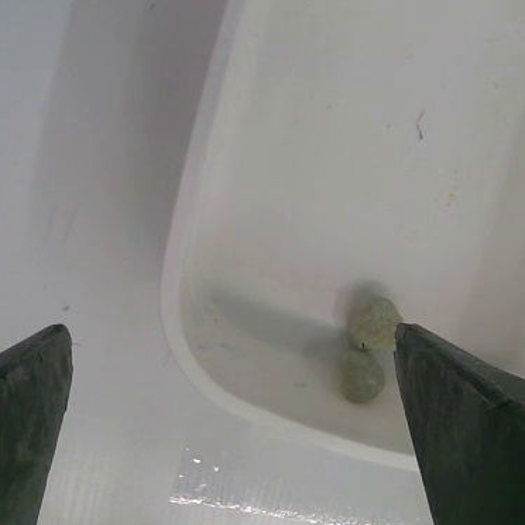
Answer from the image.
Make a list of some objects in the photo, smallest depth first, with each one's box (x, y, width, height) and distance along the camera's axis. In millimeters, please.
- small green ball: [340, 350, 45, 54]; 321 mm
- small green ball: [347, 298, 55, 52]; 327 mm

